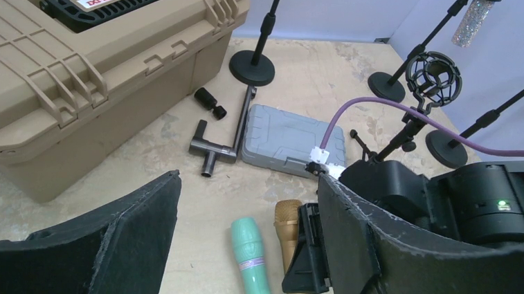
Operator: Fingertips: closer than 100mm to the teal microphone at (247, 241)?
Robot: No
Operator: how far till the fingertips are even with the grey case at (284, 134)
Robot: I'd say 28.2cm.
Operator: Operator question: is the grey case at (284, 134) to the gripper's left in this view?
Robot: No
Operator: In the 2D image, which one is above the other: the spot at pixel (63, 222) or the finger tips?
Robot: The finger tips appear above the spot at pixel (63, 222) in the 2D image.
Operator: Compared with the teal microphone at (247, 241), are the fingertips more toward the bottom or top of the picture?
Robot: The fingertips are nearer the top of the picture than the teal microphone at (247, 241).
